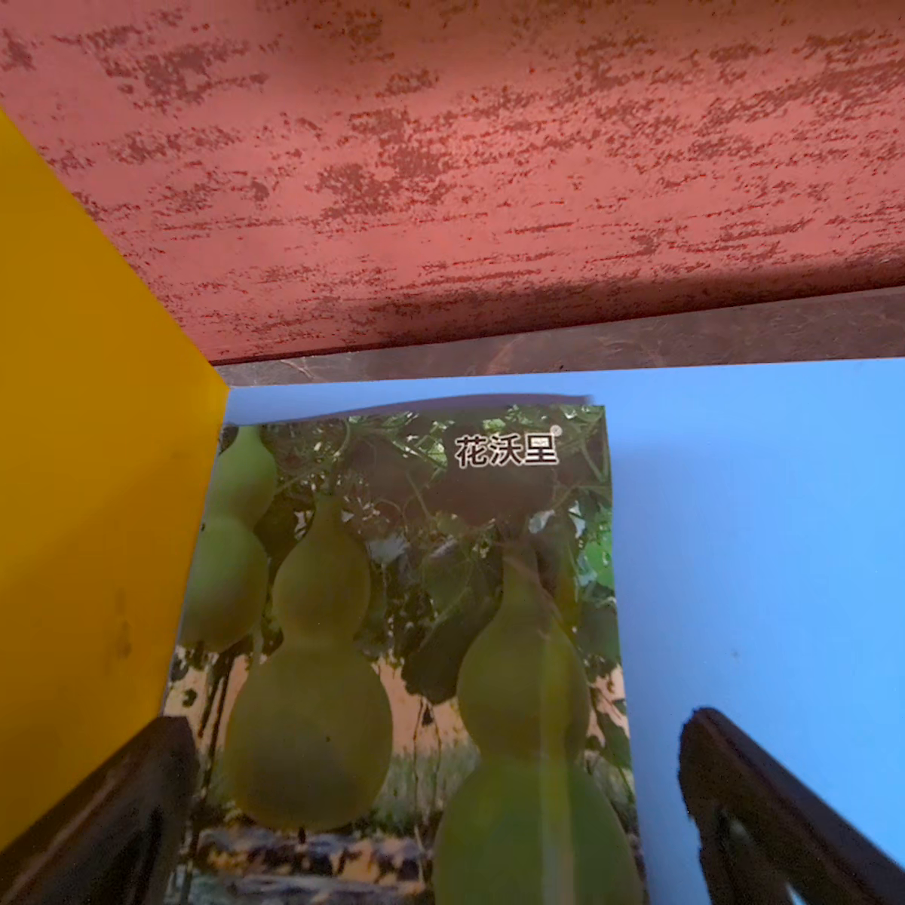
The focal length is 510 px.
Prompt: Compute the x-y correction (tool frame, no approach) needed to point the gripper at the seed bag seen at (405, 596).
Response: 0.3 inches to the left / 0.0 inches up

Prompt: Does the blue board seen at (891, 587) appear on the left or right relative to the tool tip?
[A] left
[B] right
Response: [B] right

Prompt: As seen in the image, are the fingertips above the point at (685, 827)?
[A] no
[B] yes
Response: [B] yes

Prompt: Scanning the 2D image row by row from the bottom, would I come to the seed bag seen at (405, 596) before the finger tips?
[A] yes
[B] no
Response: [B] no

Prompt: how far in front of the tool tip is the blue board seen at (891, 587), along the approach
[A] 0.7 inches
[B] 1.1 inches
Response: [B] 1.1 inches

